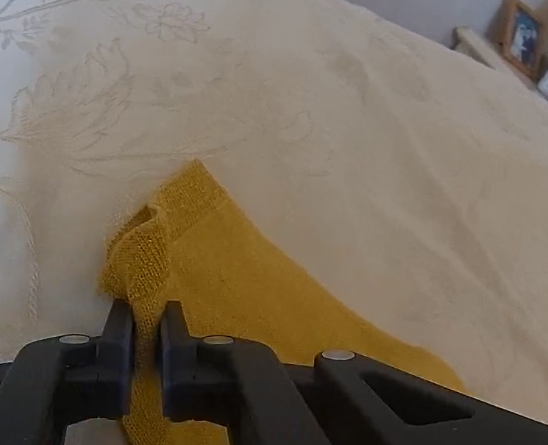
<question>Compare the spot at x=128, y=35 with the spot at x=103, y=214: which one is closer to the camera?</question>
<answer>The spot at x=103, y=214</answer>
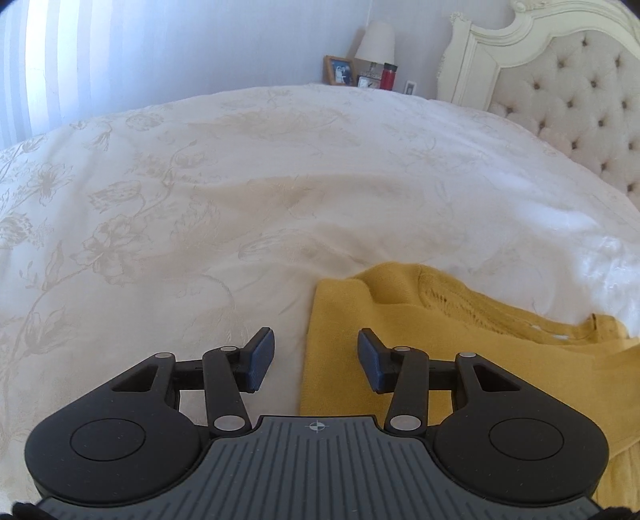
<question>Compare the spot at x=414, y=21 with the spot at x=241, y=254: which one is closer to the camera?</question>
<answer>The spot at x=241, y=254</answer>
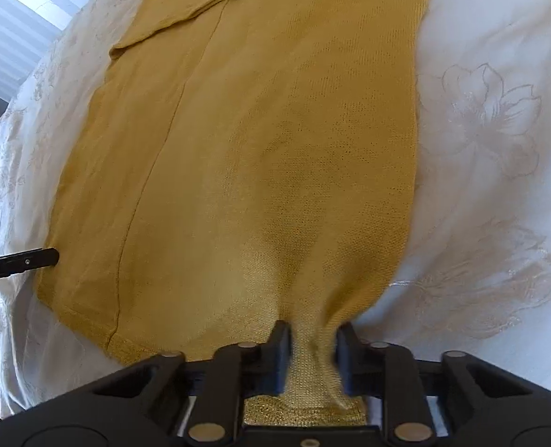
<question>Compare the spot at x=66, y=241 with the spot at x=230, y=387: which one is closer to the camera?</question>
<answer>The spot at x=230, y=387</answer>
